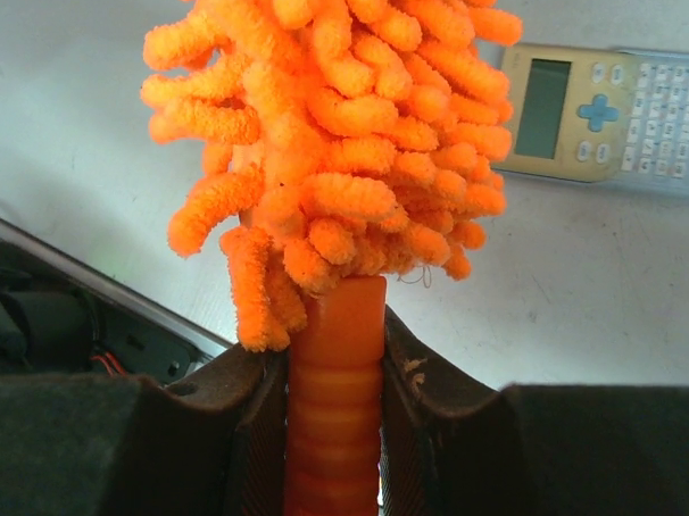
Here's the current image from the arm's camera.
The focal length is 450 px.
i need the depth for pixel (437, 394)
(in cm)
7.7 centimetres from the camera.

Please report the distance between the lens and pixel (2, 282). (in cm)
About 33.9 centimetres.

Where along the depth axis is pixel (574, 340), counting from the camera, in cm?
26.9 centimetres from the camera.

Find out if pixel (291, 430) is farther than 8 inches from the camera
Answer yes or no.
no

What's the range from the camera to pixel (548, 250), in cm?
Close to 27.5 centimetres.

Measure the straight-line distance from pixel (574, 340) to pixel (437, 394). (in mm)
Close to 230 millimetres.

